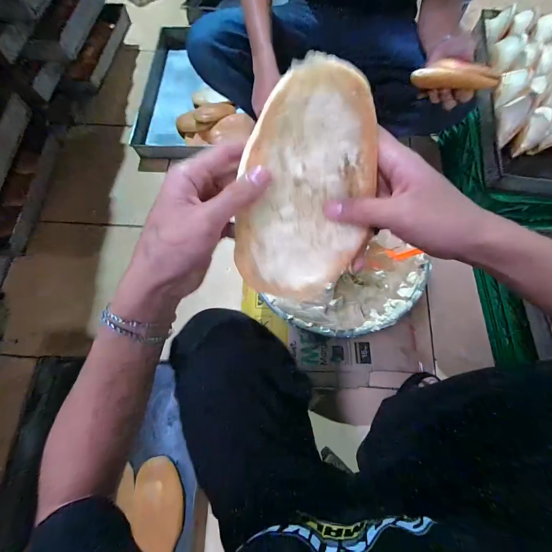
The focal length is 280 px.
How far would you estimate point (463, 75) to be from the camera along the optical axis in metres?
0.422

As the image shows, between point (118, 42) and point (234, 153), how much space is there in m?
1.337

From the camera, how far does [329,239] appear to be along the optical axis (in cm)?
24.2

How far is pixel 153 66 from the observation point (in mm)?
1072

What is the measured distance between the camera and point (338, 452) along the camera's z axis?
0.637m

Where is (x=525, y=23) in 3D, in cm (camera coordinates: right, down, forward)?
(68.5, -69.3, 75.6)

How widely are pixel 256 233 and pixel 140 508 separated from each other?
720 mm

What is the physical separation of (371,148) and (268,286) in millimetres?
138

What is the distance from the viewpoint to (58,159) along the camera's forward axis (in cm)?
95.8

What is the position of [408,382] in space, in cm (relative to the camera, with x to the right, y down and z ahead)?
(32.2, 26.0, 67.1)

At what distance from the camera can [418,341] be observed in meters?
0.735

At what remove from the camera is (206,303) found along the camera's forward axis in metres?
0.693

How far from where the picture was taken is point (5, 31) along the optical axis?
748 mm

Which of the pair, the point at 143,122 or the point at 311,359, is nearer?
the point at 311,359

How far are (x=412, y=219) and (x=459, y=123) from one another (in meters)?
0.902

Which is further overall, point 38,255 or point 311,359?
point 38,255

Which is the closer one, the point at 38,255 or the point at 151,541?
the point at 151,541

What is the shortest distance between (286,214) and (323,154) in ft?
0.185

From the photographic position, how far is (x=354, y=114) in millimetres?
204

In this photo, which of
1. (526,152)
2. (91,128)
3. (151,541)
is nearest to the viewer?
(151,541)

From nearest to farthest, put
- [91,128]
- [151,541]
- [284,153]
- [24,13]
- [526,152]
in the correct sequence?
[284,153], [151,541], [526,152], [24,13], [91,128]

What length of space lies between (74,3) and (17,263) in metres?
0.869

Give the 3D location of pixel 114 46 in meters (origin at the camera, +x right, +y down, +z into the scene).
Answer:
(-0.633, -0.902, 1.083)
